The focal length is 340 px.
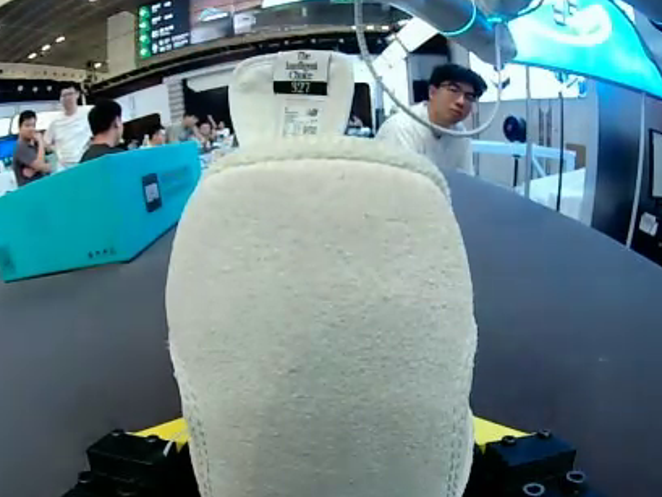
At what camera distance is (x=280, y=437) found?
0.051m

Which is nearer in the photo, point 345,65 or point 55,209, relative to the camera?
point 345,65

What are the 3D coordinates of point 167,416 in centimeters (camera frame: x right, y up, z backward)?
(-8.6, -8.5, -14.7)

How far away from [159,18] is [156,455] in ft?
24.054

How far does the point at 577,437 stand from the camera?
11.0 cm

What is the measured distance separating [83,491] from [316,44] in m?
7.282

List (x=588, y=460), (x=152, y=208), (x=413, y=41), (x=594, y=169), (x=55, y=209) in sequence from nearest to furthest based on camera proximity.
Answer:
(x=588, y=460) < (x=55, y=209) < (x=152, y=208) < (x=594, y=169) < (x=413, y=41)

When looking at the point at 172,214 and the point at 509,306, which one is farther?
the point at 172,214

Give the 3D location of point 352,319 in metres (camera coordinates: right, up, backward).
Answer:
(0.003, -0.011, -0.054)

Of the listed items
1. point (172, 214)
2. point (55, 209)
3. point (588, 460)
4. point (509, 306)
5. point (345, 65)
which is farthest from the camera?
point (172, 214)

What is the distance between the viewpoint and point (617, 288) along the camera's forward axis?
0.234 m

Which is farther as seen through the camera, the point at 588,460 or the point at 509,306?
the point at 509,306

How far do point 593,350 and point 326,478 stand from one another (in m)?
0.208

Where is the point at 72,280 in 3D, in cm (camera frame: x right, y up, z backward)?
(-33.2, -3.1, -34.6)

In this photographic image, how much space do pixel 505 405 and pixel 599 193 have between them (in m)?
1.935

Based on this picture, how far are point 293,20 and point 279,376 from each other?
6858mm

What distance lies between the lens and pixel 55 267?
0.379 metres

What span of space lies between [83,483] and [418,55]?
21.357ft

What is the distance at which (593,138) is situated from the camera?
140.1 cm

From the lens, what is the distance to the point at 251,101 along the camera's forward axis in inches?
6.81

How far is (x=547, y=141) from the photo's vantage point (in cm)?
295.8

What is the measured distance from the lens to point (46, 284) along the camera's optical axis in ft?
1.130

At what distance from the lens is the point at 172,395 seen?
16.3cm
